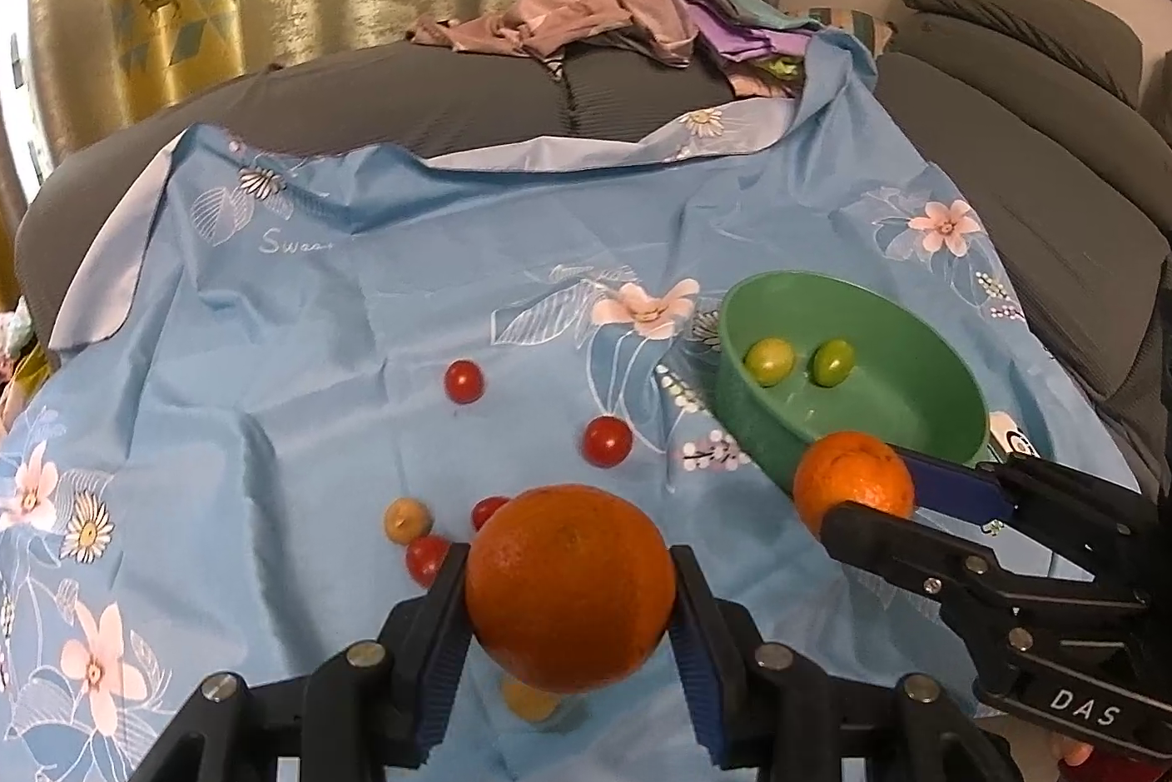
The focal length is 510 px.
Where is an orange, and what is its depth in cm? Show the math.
Position in the image: (568, 575)
Endpoints: (465, 589), (674, 589)
Span in pixels = 674 - 465 = 209 px
Actual span ≈ 4.1 cm
Depth = focal length · actual span / span in pixels = 510 · 4.1 / 209 = 10.0 cm
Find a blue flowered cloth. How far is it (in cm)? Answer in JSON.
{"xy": [263, 322], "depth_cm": 37.8}
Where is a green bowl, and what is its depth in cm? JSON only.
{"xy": [910, 394], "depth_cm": 34.8}
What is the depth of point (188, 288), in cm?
39.9
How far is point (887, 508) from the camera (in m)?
0.13
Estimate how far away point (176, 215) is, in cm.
38.2
